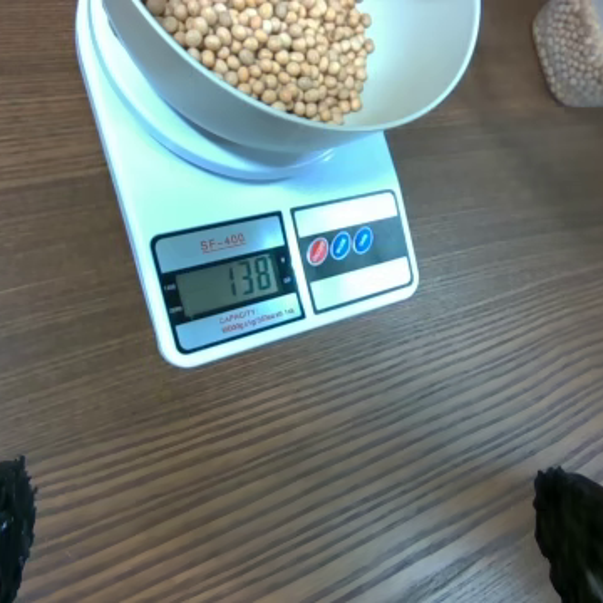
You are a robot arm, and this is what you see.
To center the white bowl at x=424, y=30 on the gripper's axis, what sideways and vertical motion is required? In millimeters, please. right 60 mm; up 75 mm
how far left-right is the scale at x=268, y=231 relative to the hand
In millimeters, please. left 14 mm
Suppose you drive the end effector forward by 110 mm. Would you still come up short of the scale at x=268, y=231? yes
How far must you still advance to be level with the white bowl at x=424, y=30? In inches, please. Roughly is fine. 9 in
